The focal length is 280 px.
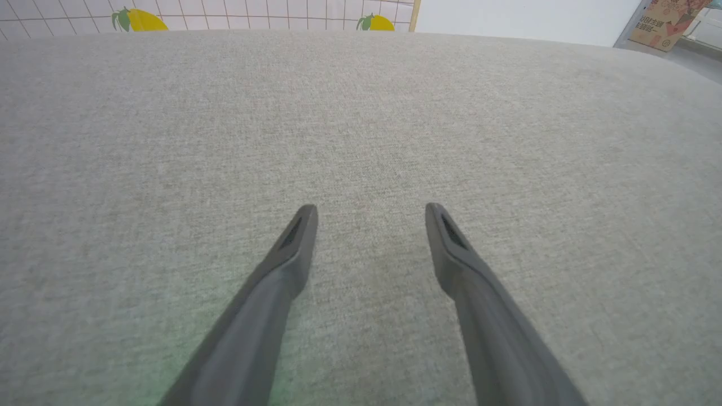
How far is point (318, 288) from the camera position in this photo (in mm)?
94

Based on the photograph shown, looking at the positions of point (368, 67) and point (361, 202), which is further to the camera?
point (368, 67)

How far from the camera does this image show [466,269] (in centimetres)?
7.6

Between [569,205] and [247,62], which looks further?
[247,62]

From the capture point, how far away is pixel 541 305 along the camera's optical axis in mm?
100

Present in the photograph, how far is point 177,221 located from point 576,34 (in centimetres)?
163.4

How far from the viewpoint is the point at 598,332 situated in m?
0.10

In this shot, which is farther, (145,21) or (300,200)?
(145,21)

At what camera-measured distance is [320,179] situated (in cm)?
12.5

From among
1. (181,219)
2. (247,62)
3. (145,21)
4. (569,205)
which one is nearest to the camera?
(181,219)

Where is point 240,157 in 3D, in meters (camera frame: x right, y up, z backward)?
(-0.057, 0.016, -0.128)

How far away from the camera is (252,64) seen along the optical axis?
0.20 metres

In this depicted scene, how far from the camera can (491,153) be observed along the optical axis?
0.15 metres

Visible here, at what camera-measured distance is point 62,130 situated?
13.0 centimetres

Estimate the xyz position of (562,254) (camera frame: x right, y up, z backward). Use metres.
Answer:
(0.086, -0.026, -0.115)

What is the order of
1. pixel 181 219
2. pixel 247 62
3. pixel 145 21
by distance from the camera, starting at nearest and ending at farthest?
1. pixel 181 219
2. pixel 247 62
3. pixel 145 21

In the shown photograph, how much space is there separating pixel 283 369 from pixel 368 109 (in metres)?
0.14

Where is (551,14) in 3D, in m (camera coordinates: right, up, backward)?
(0.768, 0.717, -1.075)

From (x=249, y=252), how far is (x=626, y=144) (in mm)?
241

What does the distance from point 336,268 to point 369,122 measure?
0.297 ft

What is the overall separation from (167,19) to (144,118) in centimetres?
69.4

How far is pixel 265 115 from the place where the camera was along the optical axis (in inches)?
6.01

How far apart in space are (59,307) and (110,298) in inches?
0.61
